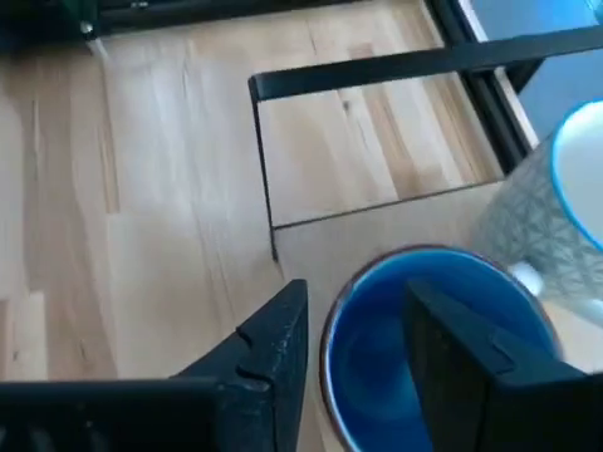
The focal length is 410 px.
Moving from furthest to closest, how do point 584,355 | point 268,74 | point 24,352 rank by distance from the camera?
point 24,352, point 584,355, point 268,74

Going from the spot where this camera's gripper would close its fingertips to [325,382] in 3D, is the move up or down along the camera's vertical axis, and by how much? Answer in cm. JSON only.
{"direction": "down", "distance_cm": 3.1}

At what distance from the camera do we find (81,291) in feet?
0.95

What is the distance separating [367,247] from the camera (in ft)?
0.85

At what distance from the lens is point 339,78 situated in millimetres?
141

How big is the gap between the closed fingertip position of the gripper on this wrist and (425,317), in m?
0.03

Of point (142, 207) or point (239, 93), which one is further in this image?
point (239, 93)

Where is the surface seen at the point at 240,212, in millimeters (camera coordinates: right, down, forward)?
(-46, -10, 313)

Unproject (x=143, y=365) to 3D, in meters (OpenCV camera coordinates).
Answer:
(-0.104, 0.093, 0.273)

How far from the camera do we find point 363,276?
0.478ft

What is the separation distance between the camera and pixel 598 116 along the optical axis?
0.18 metres

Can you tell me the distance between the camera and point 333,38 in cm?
37.5

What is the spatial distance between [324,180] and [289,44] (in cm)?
14.0

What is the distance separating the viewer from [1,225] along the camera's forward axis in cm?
30.3

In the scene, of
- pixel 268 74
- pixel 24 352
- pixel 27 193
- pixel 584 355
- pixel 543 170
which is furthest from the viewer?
pixel 27 193

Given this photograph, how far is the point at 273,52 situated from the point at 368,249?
0.21 meters

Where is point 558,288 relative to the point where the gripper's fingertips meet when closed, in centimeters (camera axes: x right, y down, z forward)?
(10.9, 1.2, 8.3)

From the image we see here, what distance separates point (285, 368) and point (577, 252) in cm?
15.2

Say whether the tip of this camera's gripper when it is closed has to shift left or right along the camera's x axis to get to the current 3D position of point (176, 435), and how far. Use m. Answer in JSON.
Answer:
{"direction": "left", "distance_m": 0.026}

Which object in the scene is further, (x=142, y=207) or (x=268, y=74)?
(x=142, y=207)

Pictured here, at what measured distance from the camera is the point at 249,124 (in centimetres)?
33.9

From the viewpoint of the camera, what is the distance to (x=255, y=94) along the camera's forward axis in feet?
0.45

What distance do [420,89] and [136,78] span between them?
246 mm

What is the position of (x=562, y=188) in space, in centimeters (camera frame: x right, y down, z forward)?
(10.6, -1.5, 16.1)

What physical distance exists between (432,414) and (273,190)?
0.25 metres
